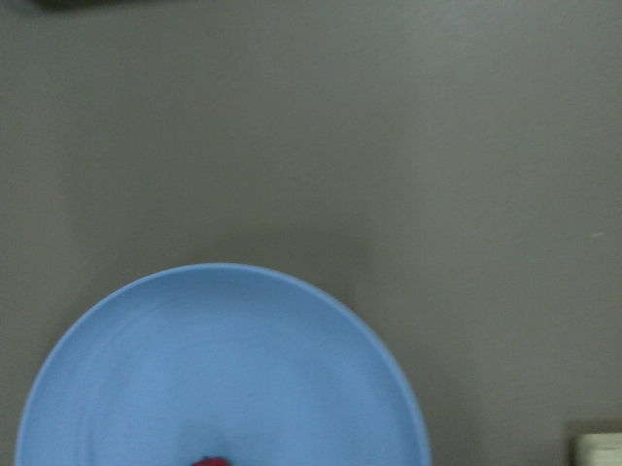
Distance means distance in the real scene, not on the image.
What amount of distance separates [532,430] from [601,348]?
2.30 inches

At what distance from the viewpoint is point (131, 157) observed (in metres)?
0.270

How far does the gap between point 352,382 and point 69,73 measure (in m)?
0.250

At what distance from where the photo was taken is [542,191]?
9.73 inches

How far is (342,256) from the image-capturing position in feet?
0.842

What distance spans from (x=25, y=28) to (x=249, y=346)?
240 millimetres

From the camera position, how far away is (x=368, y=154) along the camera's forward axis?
25.7 cm

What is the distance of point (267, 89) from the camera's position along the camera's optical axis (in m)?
0.263

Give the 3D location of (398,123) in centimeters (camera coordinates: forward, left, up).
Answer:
(25.5, -4.9, 6.1)

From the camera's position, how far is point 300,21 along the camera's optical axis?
26.2 cm

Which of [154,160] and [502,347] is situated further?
[154,160]

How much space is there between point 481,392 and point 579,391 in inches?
2.04

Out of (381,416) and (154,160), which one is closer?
(381,416)

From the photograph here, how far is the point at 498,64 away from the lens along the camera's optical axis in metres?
0.251

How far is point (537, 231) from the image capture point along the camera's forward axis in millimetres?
247

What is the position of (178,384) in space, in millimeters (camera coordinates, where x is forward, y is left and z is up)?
(261, 78, -89)

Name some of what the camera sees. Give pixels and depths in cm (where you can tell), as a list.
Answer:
- strawberry (209, 462)
- plate (224, 369): 25.9 cm
